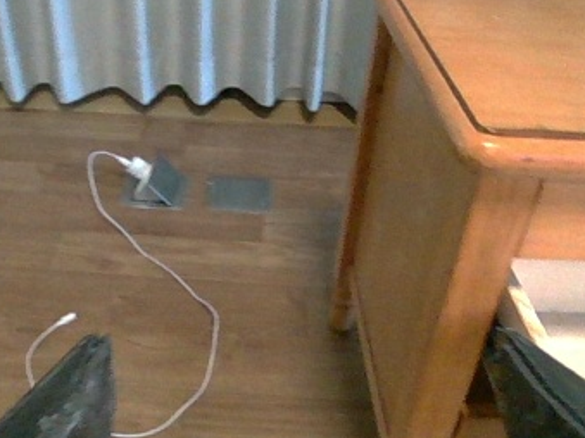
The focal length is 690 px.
How far does the point at <211, 137> lie from the point of view of this shot, in inches? Digits only. 59.4
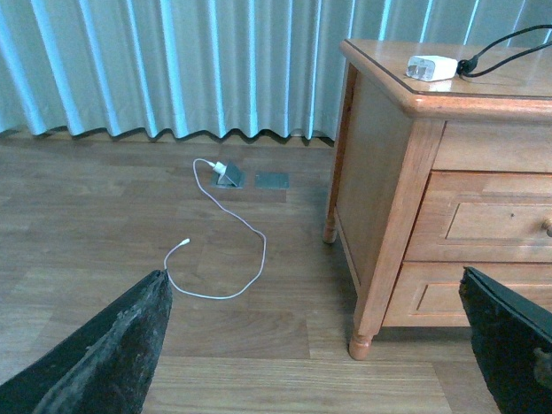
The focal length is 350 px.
How far does the charger at <432, 67> lie from the point of view of this shot, in inches? Digits only. 15.8
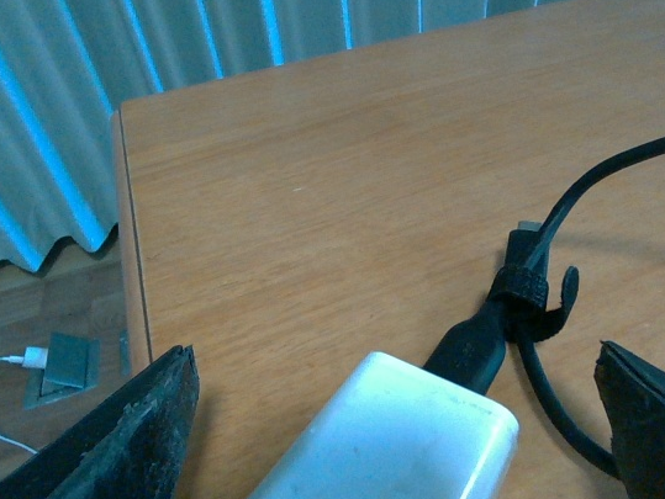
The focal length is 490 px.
How far does the point at <611, 141> lie from the point of view of this shot, in inches? Digits only. 9.2
